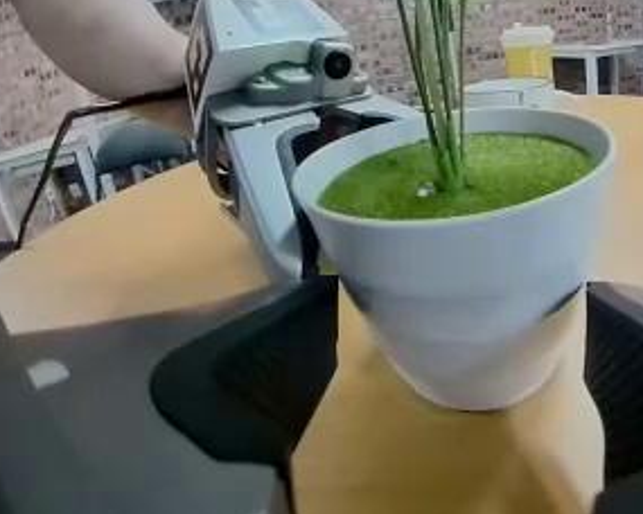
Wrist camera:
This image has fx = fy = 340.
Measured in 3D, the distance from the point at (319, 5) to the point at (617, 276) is 2.36 m.
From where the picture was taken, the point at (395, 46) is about 1.97 m away.
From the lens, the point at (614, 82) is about 1.89 m away.
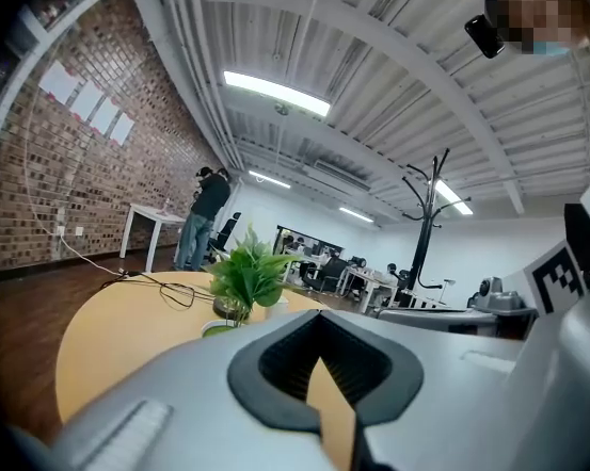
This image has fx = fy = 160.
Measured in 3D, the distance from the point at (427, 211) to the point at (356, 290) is 4.08 m.
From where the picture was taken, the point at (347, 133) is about 2.42 m away.
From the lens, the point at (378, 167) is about 2.56 m away.
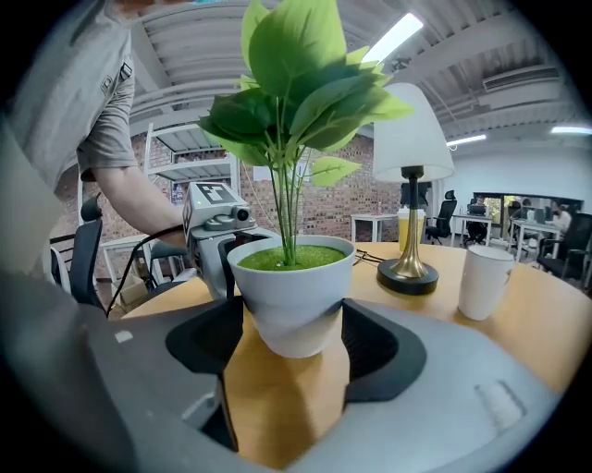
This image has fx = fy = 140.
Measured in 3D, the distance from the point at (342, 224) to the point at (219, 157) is 2.32 m.
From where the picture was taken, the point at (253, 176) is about 1.99 m away.
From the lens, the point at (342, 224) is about 2.48 m away.
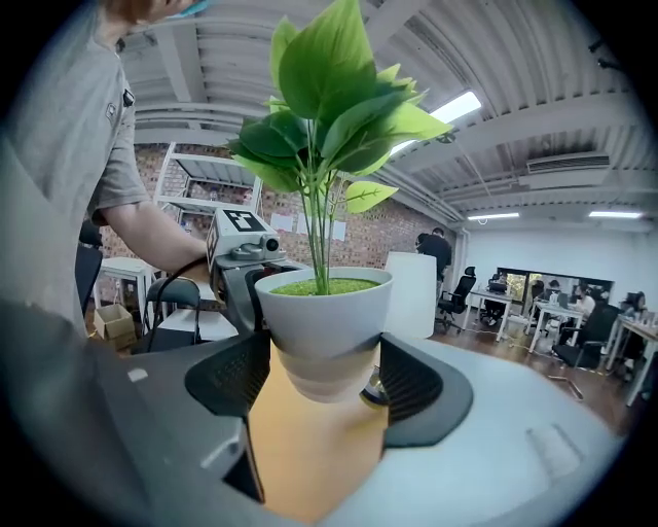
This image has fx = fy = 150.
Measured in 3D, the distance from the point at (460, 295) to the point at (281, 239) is 3.13 m.
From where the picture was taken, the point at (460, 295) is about 2.19 m away.
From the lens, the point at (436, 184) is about 2.95 m away.
